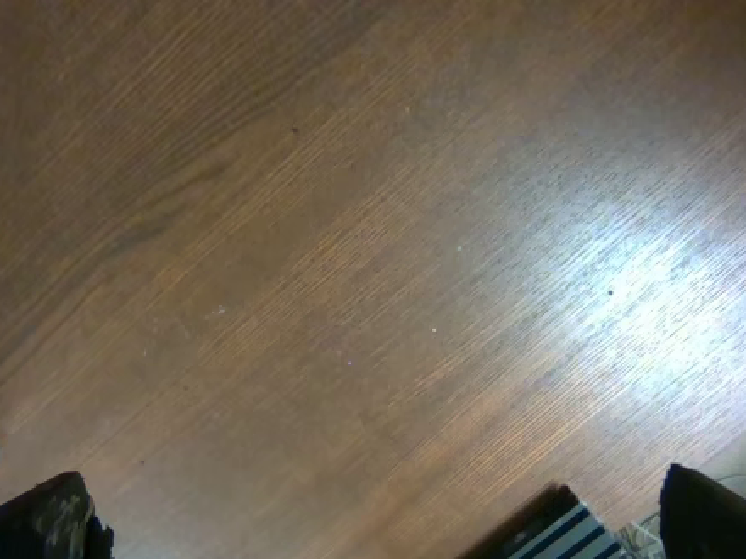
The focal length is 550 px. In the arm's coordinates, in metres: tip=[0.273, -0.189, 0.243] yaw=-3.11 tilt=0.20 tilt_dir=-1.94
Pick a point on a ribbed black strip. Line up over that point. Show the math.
Ribbed black strip: pixel (582, 515)
Going straight down, the gripper lands at: (325, 259)
Error right in the picture ≈ 0.182 m
Error up in the picture ≈ -0.185 m
Picture right, in the arm's axes = (cos(yaw), sin(yaw)) = (cos(-3.11), sin(-3.11)) = (-1.000, -0.032)
Picture up, in the arm's axes = (-sin(yaw), cos(yaw)) = (0.032, -1.000)
Move = error right × picture right + error up × picture up = 0.182 × (-1.000, -0.032) + (-0.185) × (0.032, -1.000) = (-0.188, 0.179) m
Target = tip + move = (0.273, -0.189) + (-0.188, 0.179) = (0.085, -0.010) m
Length of the move = √((-0.188)² + 0.179²) = 0.260 m
Already lined up (within 0.02 m)? 0.260 ≥ 0.02, so no
